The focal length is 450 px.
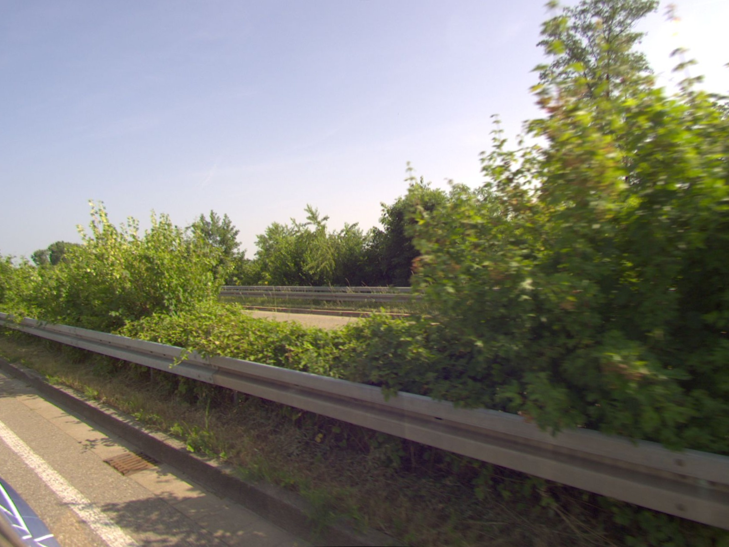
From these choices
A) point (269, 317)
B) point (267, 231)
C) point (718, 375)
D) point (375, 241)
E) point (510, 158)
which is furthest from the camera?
point (267, 231)

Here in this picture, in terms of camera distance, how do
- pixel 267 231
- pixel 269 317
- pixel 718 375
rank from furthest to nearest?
pixel 267 231 > pixel 269 317 > pixel 718 375

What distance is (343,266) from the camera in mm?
23072

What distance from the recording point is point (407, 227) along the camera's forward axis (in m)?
19.0

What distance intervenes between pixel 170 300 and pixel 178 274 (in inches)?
14.9

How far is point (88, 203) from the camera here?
6.22 metres

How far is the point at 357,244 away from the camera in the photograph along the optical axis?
78.0 ft

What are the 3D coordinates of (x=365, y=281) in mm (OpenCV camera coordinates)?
(78, 364, 22821)

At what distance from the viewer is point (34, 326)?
815 centimetres

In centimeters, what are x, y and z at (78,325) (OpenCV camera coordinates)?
(-450, 79, 718)

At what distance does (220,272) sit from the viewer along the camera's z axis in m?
6.89

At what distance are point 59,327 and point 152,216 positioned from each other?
2.72 m

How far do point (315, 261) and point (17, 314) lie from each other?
1482cm

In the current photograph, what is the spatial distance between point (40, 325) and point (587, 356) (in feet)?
29.8

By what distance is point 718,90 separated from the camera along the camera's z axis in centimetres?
248

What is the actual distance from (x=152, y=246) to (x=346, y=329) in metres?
8.73

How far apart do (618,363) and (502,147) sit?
1.97 m

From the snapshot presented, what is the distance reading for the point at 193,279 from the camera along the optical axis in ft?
21.4

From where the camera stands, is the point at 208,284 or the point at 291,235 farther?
the point at 291,235

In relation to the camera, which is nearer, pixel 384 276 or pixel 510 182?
pixel 510 182

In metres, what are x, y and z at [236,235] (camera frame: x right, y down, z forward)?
(-10.29, -2.97, 36.69)

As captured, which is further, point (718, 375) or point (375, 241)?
point (375, 241)

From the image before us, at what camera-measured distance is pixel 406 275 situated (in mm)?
19554
